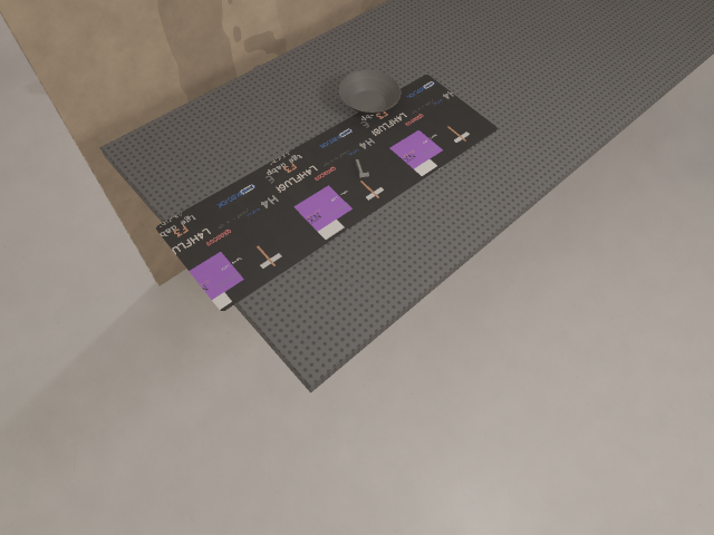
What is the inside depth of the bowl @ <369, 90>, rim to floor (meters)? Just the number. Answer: 0.030
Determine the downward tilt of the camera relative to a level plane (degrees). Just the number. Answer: 59
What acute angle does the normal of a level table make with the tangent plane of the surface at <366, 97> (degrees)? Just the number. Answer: 90
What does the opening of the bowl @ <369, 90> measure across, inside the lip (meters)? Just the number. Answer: 0.118
